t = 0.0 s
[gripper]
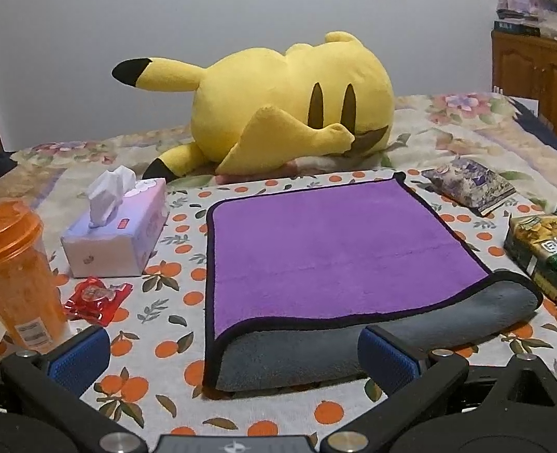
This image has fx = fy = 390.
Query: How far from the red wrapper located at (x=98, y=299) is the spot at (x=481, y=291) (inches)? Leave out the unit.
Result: 14.6
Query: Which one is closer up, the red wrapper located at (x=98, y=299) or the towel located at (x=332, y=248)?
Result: red wrapper
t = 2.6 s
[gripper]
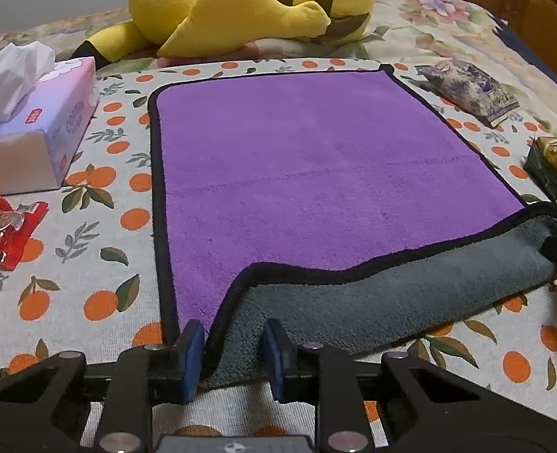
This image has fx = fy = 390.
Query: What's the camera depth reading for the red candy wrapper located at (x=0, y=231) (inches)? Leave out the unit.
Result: 8.4
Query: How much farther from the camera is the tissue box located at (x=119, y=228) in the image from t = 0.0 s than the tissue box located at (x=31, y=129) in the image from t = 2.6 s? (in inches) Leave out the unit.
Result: 6.4
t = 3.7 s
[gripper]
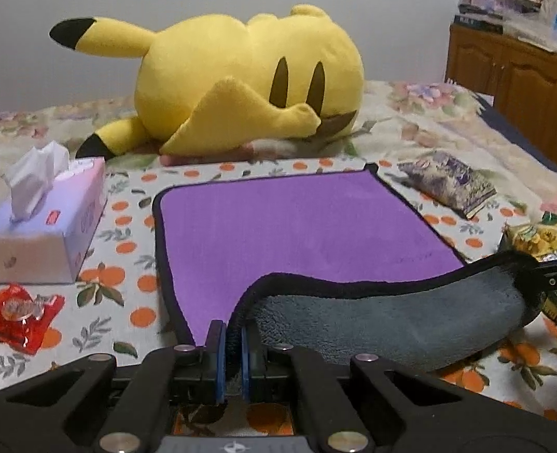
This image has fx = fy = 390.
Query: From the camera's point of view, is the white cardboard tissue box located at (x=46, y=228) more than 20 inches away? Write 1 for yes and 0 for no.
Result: 0
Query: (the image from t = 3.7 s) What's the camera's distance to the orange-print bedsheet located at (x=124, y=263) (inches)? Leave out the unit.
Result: 13.1
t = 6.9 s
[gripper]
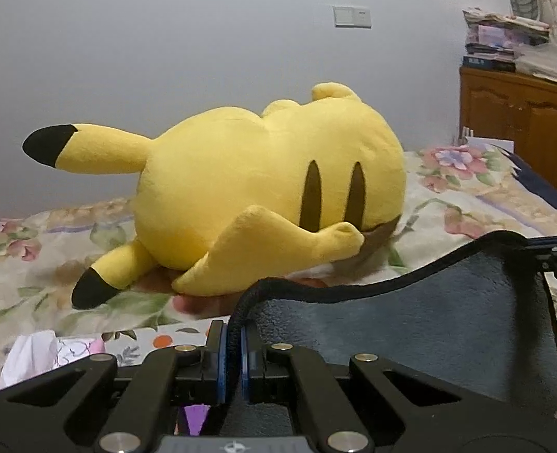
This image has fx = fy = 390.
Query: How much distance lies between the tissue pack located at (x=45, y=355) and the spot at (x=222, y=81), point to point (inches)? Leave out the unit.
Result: 53.4
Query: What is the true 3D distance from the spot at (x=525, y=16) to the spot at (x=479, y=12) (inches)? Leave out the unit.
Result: 13.2
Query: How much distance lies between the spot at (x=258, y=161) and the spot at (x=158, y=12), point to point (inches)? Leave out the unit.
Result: 45.2
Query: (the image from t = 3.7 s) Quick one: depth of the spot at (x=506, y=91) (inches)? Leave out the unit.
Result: 56.1
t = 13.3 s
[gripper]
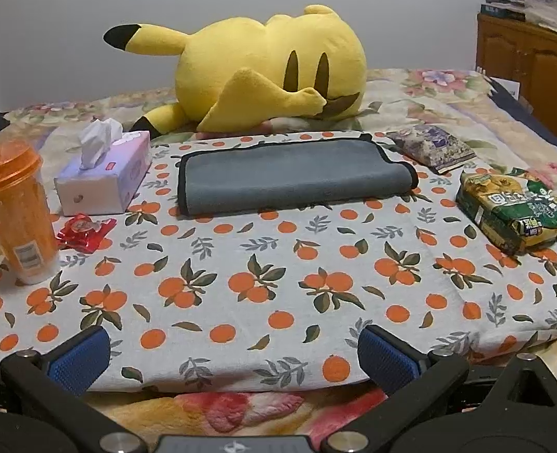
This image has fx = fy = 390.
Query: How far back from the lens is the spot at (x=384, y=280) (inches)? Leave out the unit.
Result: 13.8
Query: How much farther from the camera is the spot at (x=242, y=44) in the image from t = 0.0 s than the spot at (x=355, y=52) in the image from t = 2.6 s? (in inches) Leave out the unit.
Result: 39.0
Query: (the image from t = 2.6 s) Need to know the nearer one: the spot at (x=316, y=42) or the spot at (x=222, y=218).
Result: spot at (x=222, y=218)
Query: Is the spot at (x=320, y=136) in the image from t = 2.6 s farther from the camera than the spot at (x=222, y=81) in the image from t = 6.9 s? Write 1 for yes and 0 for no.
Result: 0
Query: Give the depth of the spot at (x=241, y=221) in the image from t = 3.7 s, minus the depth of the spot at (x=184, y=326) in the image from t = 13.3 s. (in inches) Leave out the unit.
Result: 3.9
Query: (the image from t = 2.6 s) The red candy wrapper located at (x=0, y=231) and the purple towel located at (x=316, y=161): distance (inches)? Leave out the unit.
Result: 9.5
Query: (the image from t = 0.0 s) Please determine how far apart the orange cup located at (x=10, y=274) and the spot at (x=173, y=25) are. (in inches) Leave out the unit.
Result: 61.6
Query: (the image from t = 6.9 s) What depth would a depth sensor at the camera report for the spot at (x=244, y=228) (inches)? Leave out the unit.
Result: 15.1
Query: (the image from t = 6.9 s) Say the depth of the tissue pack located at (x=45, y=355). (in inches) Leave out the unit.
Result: 9.9
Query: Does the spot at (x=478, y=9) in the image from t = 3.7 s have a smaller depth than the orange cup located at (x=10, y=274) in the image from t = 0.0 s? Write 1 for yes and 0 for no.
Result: 0
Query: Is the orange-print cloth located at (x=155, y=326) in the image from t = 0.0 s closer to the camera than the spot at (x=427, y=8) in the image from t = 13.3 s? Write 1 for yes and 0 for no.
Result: 1
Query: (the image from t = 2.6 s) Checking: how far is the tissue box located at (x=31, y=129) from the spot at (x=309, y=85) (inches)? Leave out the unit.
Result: 11.4
